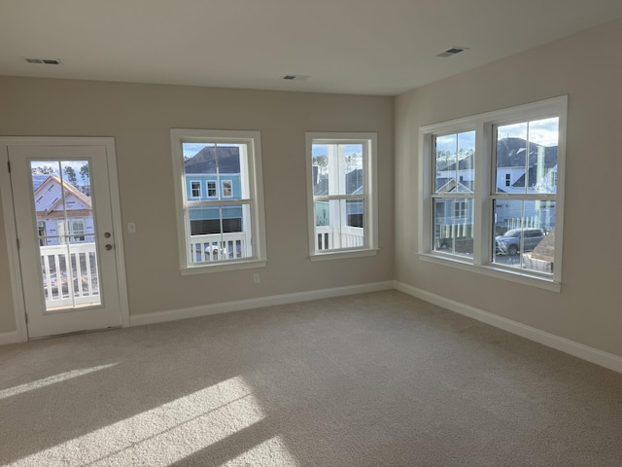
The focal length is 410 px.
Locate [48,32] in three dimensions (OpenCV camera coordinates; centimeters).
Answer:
(-180, -137, 283)

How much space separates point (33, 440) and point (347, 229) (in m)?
3.91

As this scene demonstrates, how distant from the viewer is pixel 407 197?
527 cm

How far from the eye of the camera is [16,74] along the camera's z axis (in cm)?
379

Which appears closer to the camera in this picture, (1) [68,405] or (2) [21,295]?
(1) [68,405]

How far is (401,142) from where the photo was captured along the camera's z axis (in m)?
5.29

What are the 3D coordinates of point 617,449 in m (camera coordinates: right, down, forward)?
(1.63, 1.15, 2.20)

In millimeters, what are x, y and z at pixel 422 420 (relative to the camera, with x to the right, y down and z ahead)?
(680, 1143, 2525)

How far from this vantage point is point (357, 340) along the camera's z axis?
386cm

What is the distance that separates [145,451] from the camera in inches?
90.8

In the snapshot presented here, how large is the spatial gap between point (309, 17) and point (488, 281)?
2995 mm

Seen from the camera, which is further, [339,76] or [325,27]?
[339,76]

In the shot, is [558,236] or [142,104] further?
[142,104]

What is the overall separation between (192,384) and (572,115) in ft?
11.8

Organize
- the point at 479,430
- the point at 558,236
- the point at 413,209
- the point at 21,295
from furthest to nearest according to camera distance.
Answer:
the point at 413,209 > the point at 21,295 > the point at 558,236 > the point at 479,430

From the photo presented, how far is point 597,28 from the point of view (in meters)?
3.02

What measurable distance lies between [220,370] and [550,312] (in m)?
2.83

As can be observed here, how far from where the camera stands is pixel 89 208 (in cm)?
420

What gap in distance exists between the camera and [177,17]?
2643 millimetres

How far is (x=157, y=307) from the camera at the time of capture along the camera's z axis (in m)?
4.54

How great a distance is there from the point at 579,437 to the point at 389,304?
8.90 feet

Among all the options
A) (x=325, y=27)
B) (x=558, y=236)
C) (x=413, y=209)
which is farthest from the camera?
(x=413, y=209)

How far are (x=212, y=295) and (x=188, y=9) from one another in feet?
10.1
